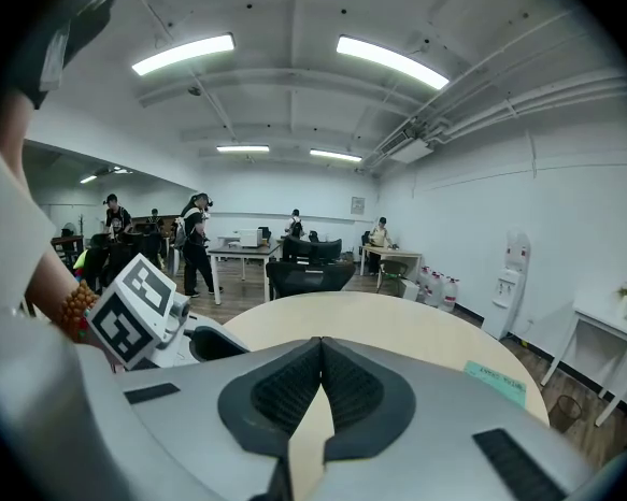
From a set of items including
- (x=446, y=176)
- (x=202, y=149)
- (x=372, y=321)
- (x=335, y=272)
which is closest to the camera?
(x=372, y=321)

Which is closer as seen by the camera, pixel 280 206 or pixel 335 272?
pixel 335 272

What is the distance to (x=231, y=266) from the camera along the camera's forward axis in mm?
4092

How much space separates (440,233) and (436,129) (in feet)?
5.98

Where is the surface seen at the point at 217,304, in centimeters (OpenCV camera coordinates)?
(-135.3, 74.8, 204.3)

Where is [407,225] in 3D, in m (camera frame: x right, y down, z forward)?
(2.234, -0.627, 3.537)

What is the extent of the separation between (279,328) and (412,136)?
354.8 cm

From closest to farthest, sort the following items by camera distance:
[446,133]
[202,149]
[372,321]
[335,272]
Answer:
[372,321], [335,272], [446,133], [202,149]

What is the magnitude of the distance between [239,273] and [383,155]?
4431mm

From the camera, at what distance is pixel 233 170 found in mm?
4462

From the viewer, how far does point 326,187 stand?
4.84 metres

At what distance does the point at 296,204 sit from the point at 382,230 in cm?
259.9

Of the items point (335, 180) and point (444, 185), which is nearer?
point (444, 185)

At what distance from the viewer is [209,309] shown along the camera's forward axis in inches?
74.62

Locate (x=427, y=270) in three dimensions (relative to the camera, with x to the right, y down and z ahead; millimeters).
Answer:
(2143, 358, 2643)

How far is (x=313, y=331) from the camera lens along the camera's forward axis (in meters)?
0.51

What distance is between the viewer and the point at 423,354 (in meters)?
0.37

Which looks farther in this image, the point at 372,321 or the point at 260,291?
the point at 260,291

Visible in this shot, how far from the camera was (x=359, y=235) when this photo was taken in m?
5.19

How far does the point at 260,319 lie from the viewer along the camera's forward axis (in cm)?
56.4

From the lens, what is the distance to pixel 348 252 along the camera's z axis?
520.5 centimetres

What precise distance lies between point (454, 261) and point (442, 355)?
2.68 m

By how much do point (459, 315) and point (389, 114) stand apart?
3757 mm
